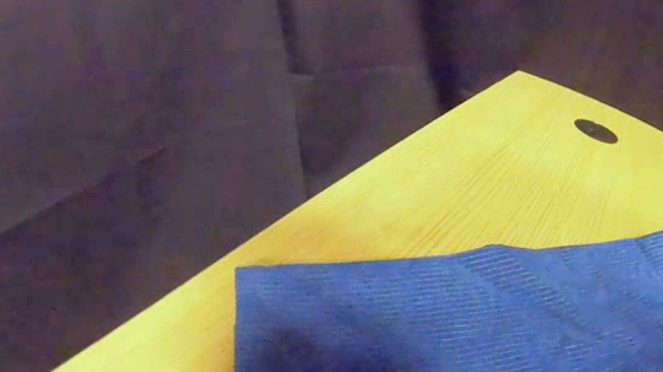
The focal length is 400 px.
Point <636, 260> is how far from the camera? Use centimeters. The camera is 21.3 cm from point <636, 260>.
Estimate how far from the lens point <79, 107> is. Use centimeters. 41.5 cm.
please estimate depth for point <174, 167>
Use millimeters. Somewhere near 541 mm.
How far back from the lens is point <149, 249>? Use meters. Around 0.564 m.
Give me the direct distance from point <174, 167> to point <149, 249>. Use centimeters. ~15.7 cm
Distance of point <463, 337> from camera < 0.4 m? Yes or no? Yes
